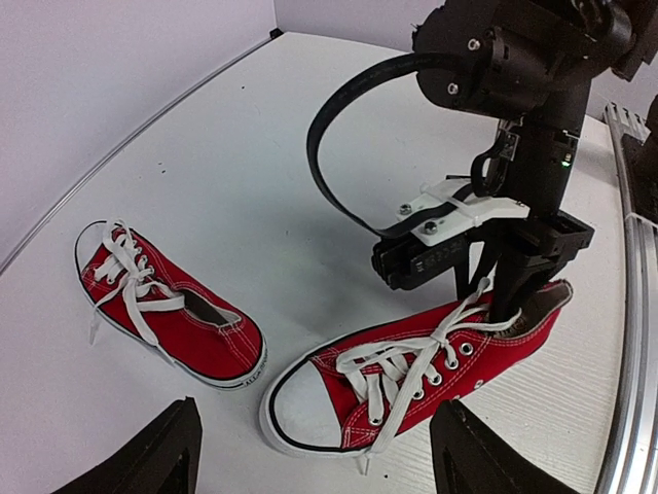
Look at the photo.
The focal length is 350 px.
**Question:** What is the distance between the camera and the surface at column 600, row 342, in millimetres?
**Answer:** Depth: 259 mm.

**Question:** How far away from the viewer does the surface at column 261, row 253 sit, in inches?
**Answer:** Somewhere near 13.6 in.

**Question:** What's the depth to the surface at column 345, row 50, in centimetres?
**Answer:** Somewhere near 61.8 cm.

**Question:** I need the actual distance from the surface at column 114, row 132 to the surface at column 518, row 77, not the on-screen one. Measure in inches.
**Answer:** Best guess: 22.7 in.

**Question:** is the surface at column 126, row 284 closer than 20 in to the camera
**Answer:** yep

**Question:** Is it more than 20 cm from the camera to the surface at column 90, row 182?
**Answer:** yep

